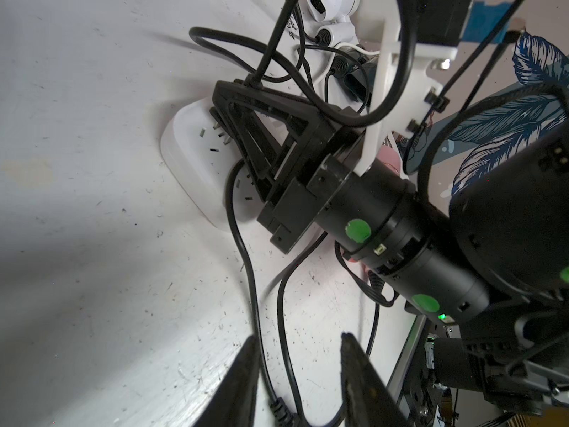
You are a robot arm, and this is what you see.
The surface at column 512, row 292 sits 105 millimetres from the camera.
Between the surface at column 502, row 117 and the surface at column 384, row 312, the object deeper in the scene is the surface at column 502, row 117.
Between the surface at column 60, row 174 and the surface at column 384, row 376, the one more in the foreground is the surface at column 60, row 174.
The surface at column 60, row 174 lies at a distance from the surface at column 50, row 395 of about 104 millimetres.
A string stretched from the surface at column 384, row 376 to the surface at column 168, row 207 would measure 309 millimetres.
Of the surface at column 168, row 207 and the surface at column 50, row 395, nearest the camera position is the surface at column 50, row 395.
